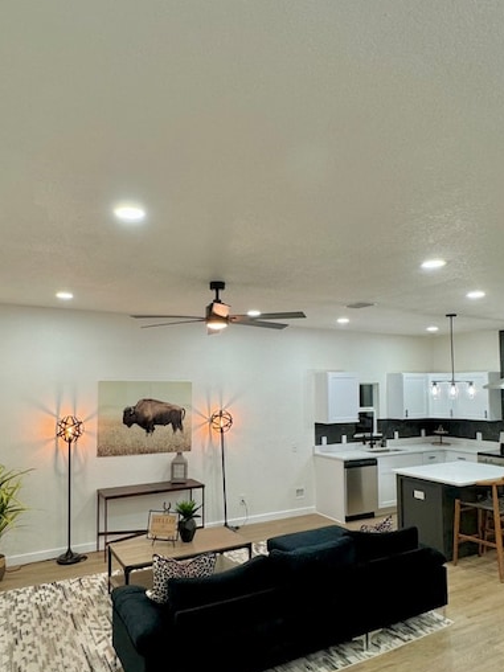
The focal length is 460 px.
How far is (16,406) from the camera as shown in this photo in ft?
16.3

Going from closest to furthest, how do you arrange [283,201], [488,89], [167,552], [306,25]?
1. [306,25]
2. [488,89]
3. [283,201]
4. [167,552]

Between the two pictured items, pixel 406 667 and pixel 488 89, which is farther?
pixel 406 667

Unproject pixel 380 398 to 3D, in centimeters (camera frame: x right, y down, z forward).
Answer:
(213, 110, 790)

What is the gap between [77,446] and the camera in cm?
525

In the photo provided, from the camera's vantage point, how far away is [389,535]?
3601mm

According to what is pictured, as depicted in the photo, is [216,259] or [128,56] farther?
[216,259]

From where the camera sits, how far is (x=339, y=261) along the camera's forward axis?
11.8 ft

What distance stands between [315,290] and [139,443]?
2.91m

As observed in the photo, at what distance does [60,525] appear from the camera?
199 inches

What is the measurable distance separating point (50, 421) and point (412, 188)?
451 cm

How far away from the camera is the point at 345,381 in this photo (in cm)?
725

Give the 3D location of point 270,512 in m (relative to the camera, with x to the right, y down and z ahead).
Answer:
(0.24, 2.58, 6.56)

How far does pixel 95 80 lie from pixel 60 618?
401 centimetres

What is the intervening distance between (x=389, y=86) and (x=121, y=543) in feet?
13.7

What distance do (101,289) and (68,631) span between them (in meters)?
2.91

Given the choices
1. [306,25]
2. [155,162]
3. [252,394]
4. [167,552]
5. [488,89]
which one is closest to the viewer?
[306,25]

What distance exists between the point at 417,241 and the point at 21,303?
13.5 ft

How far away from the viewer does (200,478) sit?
19.8ft

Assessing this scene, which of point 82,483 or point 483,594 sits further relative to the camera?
point 82,483

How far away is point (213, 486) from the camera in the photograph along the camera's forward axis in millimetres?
6128

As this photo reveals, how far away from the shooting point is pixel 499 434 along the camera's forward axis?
294 inches

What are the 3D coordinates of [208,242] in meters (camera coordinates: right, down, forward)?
(-0.30, -0.60, 3.05)
